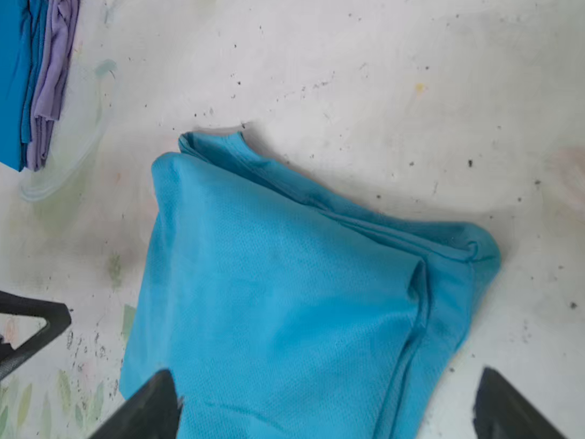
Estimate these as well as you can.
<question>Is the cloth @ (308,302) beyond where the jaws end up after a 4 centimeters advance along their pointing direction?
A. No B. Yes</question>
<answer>B.</answer>
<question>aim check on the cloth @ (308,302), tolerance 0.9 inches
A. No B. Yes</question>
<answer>A.</answer>
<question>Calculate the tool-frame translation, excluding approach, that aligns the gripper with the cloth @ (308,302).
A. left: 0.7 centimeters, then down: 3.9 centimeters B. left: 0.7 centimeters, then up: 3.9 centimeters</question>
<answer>A.</answer>
